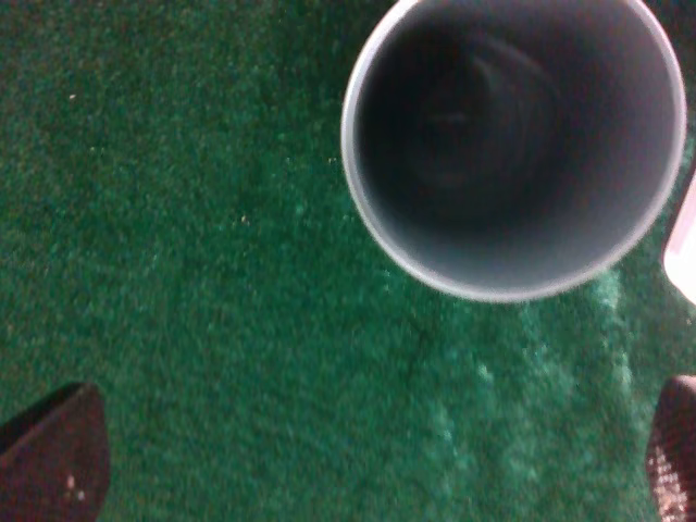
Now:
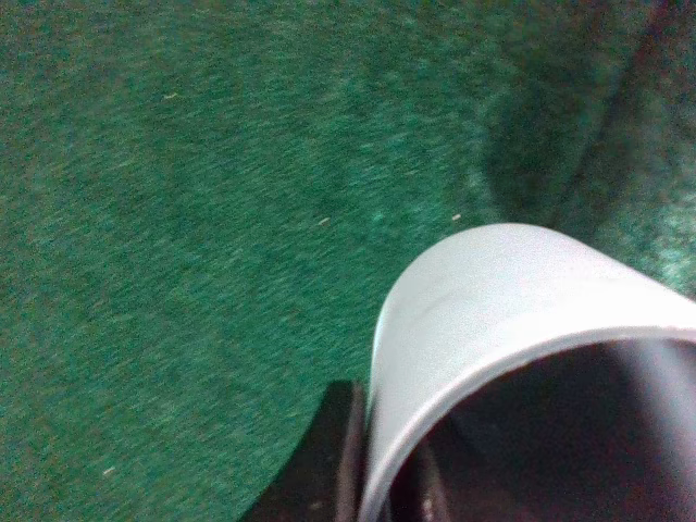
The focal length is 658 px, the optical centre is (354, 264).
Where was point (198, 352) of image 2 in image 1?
[121, 370]
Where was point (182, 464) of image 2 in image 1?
[114, 492]
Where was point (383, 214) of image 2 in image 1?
[303, 209]
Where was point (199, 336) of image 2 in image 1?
[121, 353]
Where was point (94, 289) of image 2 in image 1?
[3, 311]
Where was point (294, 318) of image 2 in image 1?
[220, 325]
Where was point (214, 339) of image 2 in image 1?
[137, 355]
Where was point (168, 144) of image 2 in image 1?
[69, 150]
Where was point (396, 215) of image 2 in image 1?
[318, 209]
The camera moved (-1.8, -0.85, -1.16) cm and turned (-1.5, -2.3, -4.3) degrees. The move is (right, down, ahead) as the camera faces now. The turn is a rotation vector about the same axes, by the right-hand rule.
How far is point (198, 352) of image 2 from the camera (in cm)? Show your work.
In image 1: (121, 370)
Lens distortion: small
Without the rotation = (121, 370) rotated by (1.5, 2.3, 4.3) degrees = (145, 335)
Disparity in x = 145 - 198 = -53 px
Pixels from centre = 145 - 354 = -209 px
Depth = (focal length * move right - pixels from centre * move ahead) / disparity = (658 * (-1.8) - (-209) * (-1.16)) / (-53) = (-1184.4 - 242.44) / (-53) = -1426.84 / (-53) = 26.9 cm
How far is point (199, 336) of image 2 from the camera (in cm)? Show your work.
In image 1: (121, 353)
Lens distortion: small
Without the rotation = (121, 353) rotated by (1.5, 2.3, 4.3) degrees = (146, 318)
Disparity in x = 146 - 199 = -53 px
Pixels from centre = 146 - 354 = -208 px
Depth = (focal length * move right - pixels from centre * move ahead) / disparity = (658 * (-1.8) - (-208) * (-1.16)) / (-53) = (-1184.4 - 241.28) / (-53) = -1425.68 / (-53) = 26.9 cm
